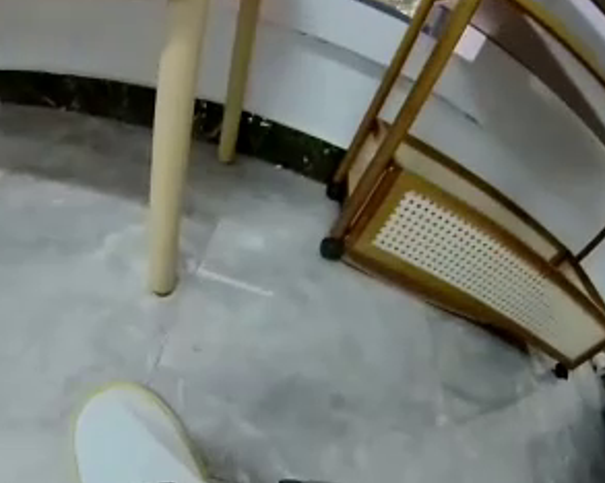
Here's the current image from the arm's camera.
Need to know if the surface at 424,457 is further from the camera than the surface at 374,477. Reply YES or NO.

YES

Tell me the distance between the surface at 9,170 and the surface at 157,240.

0.402m

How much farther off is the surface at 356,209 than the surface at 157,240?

0.192m

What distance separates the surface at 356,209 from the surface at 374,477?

0.376m

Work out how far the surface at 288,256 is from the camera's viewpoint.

0.513m

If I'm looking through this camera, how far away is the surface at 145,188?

0.510m

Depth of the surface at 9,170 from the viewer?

0.424m

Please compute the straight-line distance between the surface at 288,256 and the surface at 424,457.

0.352m

